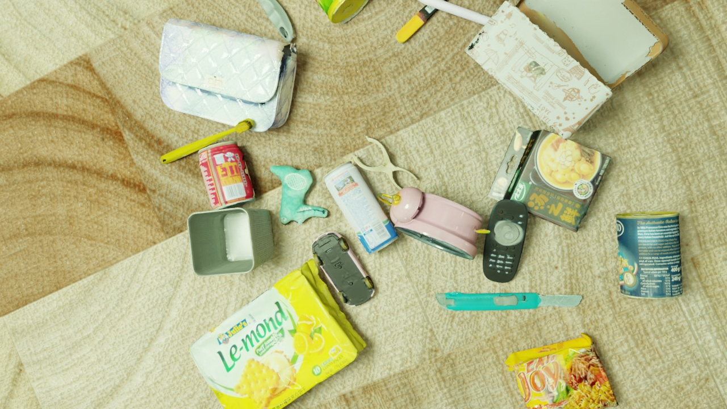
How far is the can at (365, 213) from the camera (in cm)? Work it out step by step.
Endpoints: (336, 168), (385, 247)
Actual size ≈ 13.7 cm
Apparent size = √((385 - 336)² + (247 - 168)²) = 93 px
Focal length ≈ 520 px
Depth = focal length · actual size / apparent size = 520 · 13.7 / 93 = 76.6 cm
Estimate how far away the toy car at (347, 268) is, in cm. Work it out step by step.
Endpoints: (320, 235), (363, 303)
Actual size ≈ 12.1 cm
Apparent size = √((363 - 320)² + (303 - 235)²) = 80 px
Depth = focal length · actual size / apparent size = 520 · 12.1 / 80 = 78.7 cm
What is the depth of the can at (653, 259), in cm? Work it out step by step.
Endpoints: (648, 212), (648, 297)
Actual size ≈ 11.4 cm
Apparent size = 297 - 212 = 85 px
Depth = focal length · actual size / apparent size = 520 · 11.4 / 85 = 69.7 cm
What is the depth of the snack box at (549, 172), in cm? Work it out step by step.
Endpoints: (504, 157), (595, 194)
Actual size ≈ 13.8 cm
Apparent size = √((595 - 504)² + (194 - 157)²) = 98 px
Depth = focal length · actual size / apparent size = 520 · 13.8 / 98 = 73.2 cm
